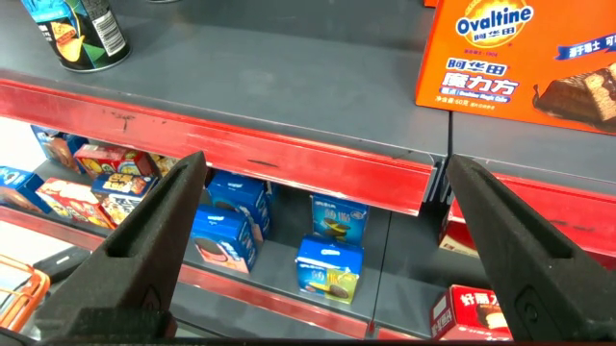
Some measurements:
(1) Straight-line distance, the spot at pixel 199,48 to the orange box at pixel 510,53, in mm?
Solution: 275 millimetres
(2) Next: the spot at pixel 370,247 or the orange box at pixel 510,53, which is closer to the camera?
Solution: the orange box at pixel 510,53
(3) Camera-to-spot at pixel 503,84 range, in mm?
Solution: 221 millimetres
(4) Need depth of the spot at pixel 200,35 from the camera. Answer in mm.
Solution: 347 millimetres
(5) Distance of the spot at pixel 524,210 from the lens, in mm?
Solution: 90 millimetres
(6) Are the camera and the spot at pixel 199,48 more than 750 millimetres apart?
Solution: no
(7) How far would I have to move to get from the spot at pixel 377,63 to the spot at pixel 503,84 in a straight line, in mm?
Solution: 113 millimetres
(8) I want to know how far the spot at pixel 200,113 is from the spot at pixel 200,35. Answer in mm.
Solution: 136 millimetres
